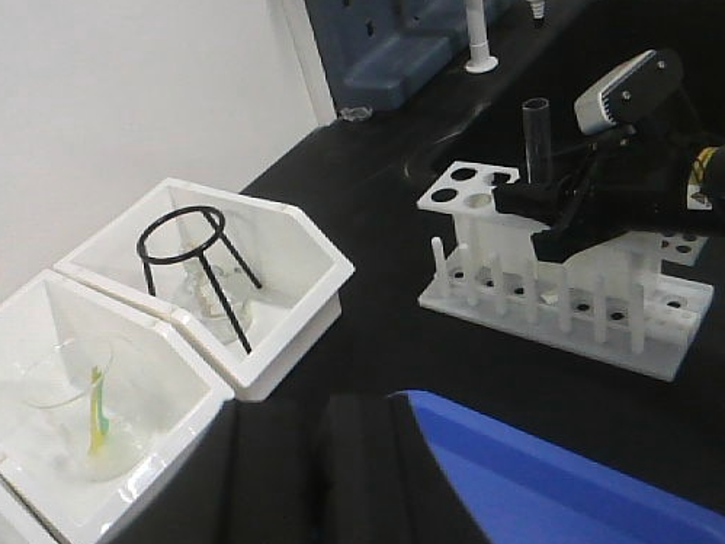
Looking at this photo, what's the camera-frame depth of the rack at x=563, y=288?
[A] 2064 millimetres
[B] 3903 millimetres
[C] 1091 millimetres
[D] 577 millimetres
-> D
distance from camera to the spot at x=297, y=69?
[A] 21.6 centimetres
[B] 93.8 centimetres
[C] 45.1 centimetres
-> B
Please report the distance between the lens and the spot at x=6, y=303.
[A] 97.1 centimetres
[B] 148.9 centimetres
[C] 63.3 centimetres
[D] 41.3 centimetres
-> C
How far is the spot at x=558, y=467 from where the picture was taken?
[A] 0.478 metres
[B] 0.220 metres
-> A
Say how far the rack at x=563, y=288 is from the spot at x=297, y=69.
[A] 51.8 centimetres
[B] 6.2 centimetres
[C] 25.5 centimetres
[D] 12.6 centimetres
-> A
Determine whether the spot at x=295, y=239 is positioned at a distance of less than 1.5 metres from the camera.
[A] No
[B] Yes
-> B
